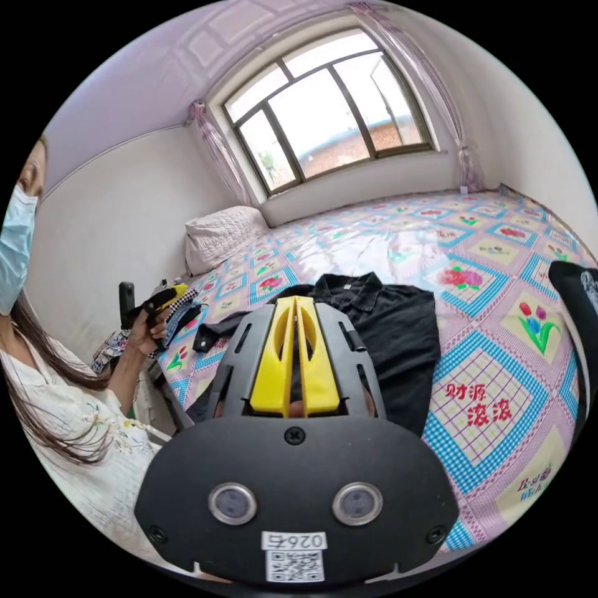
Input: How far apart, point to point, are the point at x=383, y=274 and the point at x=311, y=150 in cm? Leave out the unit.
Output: 208.5
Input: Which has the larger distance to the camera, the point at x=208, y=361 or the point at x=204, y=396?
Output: point at x=208, y=361
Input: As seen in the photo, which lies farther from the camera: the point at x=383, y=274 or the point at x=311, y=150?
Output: point at x=311, y=150
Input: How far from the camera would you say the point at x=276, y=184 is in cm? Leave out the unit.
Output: 218.0
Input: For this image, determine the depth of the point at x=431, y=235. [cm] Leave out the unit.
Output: 69.4
